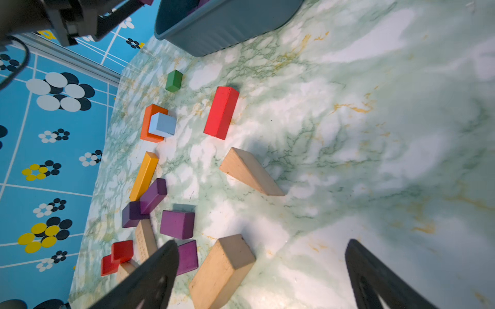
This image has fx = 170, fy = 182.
### Would you say the end effector should go up or down, in its camera view, to point directly at the tan block at (x=229, y=262)?
down

### Compute the distance between the fingertips and the dark blue-grey plastic storage bin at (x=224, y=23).
roughly 216 millimeters

### The distance from the gripper fingertips to the purple brick at (x=178, y=222) is what?
roughly 159 millimeters

### How far should I advance the hand so its fingertips are level with the purple bar at (x=155, y=193)?
roughly 147 millimeters

### How far forward is the tan block at (x=229, y=262), measured from the fingertips along where the gripper points?
roughly 24 millimeters

### Identify whether the tan block at (x=229, y=262) is left or right of the gripper in the image.
left

